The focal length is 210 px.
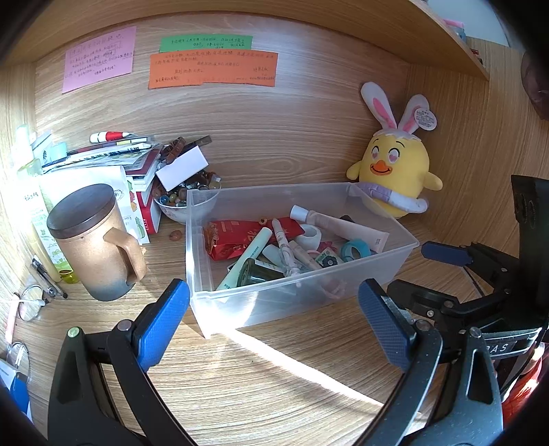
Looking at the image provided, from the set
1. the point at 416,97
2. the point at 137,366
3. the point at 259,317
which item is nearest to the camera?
the point at 137,366

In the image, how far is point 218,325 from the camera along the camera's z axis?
0.574ft

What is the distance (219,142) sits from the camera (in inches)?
13.32

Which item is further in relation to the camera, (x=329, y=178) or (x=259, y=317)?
(x=329, y=178)

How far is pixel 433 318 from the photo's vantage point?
9.5 cm

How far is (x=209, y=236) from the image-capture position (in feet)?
0.861

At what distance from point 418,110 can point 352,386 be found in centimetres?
47.8

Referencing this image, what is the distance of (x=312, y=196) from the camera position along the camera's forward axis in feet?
1.049

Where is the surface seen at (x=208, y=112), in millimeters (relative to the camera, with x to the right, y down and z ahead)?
(-109, -180, 302)

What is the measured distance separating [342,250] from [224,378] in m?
0.206

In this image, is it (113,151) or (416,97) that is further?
(416,97)

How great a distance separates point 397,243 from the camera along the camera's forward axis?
0.820 ft

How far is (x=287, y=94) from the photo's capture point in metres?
0.322

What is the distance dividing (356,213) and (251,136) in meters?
0.223

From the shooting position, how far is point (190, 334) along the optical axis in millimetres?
180

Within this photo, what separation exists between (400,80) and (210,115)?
16.86 inches

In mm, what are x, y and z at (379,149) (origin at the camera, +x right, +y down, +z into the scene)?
(200, -139, 351)

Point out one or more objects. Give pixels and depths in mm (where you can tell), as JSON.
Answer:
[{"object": "clear plastic bin", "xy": [405, 245]}, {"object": "wooden desk", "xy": [275, 377], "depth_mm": 155}, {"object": "brown lidded mug", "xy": [96, 240], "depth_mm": 144}, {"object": "red packet", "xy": [240, 237], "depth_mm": 266}]
